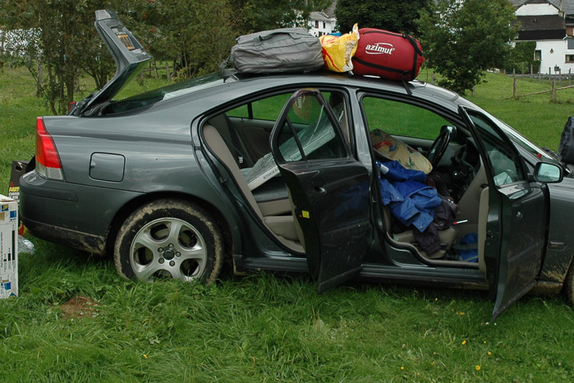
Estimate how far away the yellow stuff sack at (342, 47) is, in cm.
478.1
